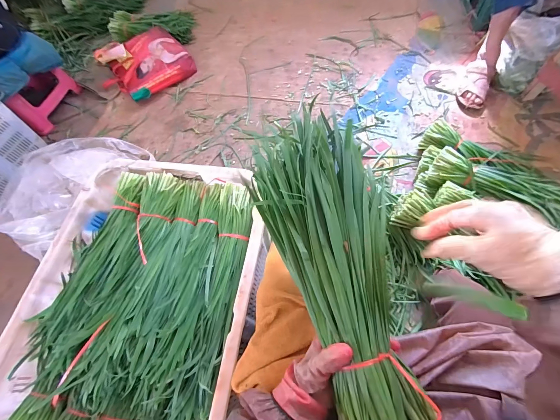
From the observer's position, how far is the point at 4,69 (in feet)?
3.484

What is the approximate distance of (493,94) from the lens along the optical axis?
1168mm

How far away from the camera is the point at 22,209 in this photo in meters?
1.023

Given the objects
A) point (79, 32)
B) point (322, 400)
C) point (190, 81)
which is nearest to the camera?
point (322, 400)

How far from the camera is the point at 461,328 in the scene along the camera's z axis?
425 millimetres

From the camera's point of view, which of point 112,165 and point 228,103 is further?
point 228,103

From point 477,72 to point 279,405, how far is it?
139.7 centimetres

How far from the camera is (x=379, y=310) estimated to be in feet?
1.069

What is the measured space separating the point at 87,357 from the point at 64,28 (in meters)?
1.951

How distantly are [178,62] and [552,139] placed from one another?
1.619 meters

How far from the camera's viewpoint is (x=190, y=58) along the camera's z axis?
1.373 meters

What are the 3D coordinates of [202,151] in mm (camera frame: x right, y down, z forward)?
(-327, -247, 1188)

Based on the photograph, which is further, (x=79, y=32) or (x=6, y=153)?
(x=79, y=32)

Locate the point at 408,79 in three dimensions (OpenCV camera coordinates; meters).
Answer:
(0.581, -0.590, 1.263)

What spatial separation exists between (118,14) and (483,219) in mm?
2163

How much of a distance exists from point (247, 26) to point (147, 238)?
1.499m

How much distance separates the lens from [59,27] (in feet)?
5.347

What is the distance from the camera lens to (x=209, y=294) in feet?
1.903

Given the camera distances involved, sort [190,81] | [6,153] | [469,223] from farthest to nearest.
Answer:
1. [190,81]
2. [6,153]
3. [469,223]

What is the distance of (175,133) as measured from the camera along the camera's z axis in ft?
4.079

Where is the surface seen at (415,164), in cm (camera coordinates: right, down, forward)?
(50.0, -16.8, 103.1)

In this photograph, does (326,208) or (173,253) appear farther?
(173,253)

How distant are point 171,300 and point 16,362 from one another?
0.354 m
